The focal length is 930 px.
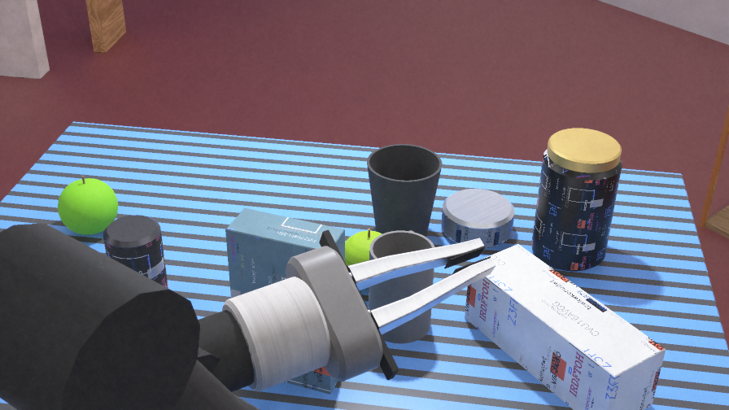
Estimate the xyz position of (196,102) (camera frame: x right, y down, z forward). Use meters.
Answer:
(-0.513, -0.312, 2.838)

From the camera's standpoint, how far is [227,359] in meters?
0.670

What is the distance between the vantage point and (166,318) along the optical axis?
1.313 feet

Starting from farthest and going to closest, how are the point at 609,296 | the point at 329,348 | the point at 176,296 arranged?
the point at 609,296 > the point at 329,348 > the point at 176,296

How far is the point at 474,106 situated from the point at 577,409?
2.043m

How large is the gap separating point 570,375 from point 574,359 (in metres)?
0.019

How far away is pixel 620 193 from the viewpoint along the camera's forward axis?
3.911 feet

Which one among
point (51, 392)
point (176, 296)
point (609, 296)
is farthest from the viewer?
point (609, 296)

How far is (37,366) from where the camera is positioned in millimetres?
371

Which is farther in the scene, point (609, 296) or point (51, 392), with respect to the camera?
point (609, 296)

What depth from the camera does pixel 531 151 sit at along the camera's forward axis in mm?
2608

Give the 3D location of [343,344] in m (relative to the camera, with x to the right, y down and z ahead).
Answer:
(-0.016, 0.104, 0.695)

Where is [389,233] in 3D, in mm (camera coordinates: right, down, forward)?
(25, 29, 941)

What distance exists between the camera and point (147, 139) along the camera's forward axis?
129.6 centimetres

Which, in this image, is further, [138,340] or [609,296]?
[609,296]

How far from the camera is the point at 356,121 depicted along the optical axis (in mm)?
2748

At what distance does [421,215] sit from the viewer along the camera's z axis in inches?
41.72

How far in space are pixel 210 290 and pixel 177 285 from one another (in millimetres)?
38

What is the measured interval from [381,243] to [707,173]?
1826mm

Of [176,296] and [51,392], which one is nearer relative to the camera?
[51,392]

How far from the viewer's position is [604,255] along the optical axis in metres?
1.058

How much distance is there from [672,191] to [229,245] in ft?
2.096

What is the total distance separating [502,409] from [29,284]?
1.868 feet
